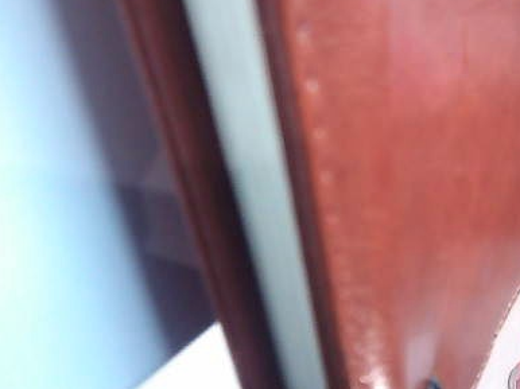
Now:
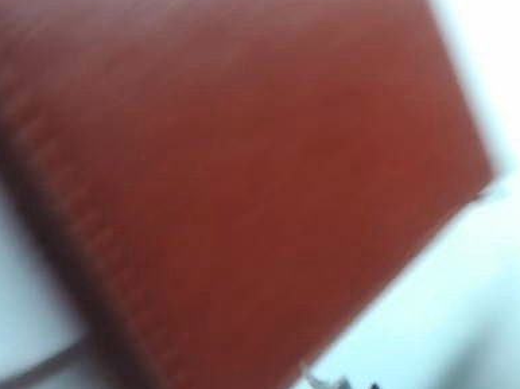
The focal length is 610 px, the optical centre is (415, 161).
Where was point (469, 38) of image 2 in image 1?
out of view
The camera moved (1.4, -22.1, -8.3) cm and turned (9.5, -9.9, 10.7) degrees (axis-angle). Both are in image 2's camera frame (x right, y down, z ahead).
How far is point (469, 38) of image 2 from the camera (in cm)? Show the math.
Match in image 1: out of view, so can't triangulate
Estimated depth ≈ 32.0 cm
